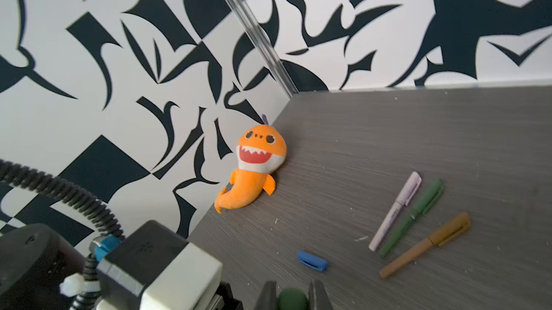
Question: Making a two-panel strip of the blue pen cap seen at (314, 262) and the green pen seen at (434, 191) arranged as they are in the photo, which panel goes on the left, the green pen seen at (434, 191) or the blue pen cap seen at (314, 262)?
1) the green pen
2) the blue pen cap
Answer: 2

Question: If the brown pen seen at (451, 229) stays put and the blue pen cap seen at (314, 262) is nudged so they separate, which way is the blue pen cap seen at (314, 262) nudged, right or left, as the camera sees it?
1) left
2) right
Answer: 1

